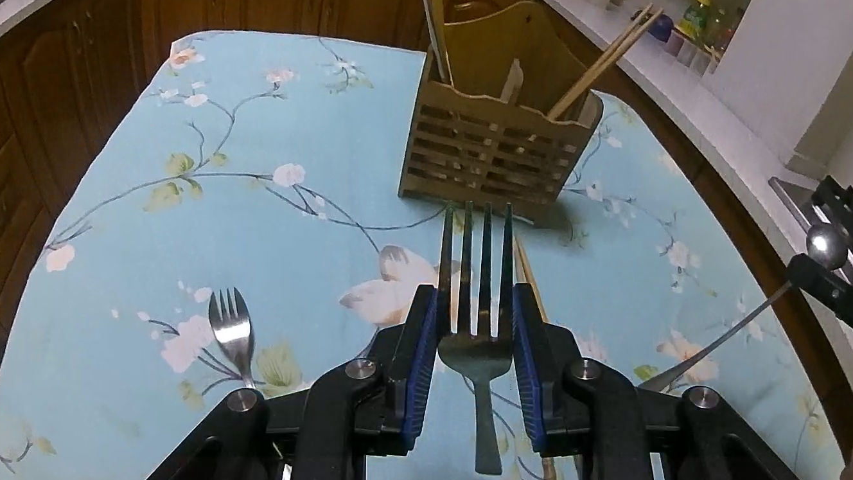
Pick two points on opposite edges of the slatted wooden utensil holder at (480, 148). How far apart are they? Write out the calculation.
Actual span ≈ 14.4 cm
Edges: (418, 88), (596, 124)
Span in the image = √((596 - 418)² + (124 - 88)²) = 182 px
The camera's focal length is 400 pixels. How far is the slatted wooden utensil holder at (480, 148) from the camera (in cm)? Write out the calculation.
Distance = focal length × actual span / span in the image = 400 × 14.4 / 182 = 31.6 cm
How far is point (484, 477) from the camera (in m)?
0.20
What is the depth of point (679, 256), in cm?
40.8
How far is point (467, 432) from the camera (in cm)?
21.5
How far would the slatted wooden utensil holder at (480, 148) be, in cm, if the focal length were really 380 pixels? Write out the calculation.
Distance = focal length × actual span / span in the image = 380 × 14.4 / 182 = 30.1 cm
